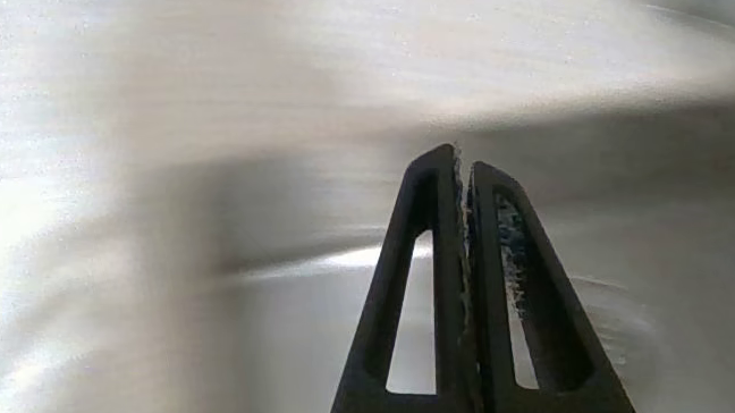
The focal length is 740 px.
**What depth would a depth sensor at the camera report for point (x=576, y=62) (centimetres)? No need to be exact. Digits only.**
33

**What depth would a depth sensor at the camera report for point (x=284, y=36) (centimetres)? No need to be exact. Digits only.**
30

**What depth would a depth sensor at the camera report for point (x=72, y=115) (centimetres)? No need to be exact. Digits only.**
27

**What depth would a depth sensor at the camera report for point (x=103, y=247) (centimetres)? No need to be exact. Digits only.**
26

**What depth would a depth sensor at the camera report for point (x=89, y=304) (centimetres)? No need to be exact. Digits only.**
25

